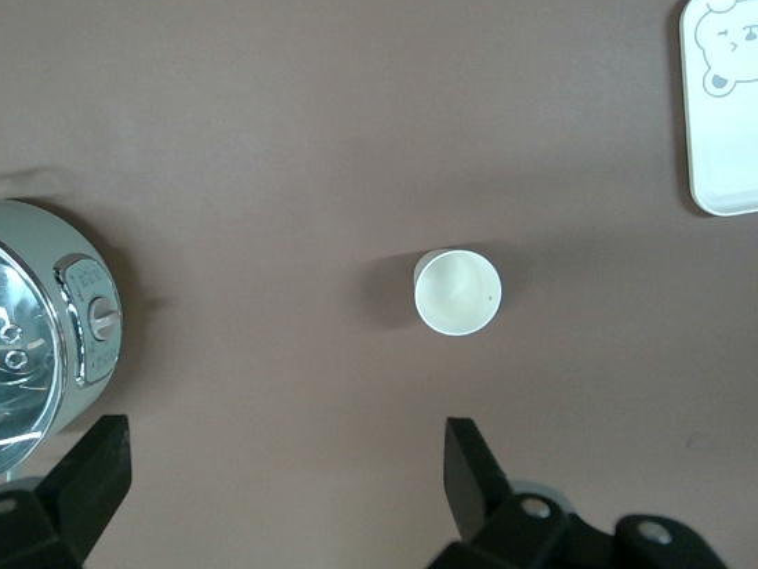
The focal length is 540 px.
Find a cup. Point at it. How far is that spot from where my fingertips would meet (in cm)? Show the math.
Where the fingertips would meet: at (286, 445), depth ~ 16.4 cm
Cup: at (456, 279), depth ~ 52.8 cm
Forward = object depth - fingertip depth = 52.8 - 16.4 = 36.4 cm
Right of the fingertips ~ 14.4 cm
Down from the fingertips ~ -2.7 cm
Total distance = sqrt(forward**2 + right**2 + down**2) = sqrt(36.4**2 + 14.4**2 + (-2.7)**2) = 39.2 cm
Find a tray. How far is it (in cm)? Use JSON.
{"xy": [720, 20], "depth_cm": 51.0}
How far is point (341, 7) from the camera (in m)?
0.527
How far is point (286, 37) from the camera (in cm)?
53.3
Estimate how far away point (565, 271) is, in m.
0.554
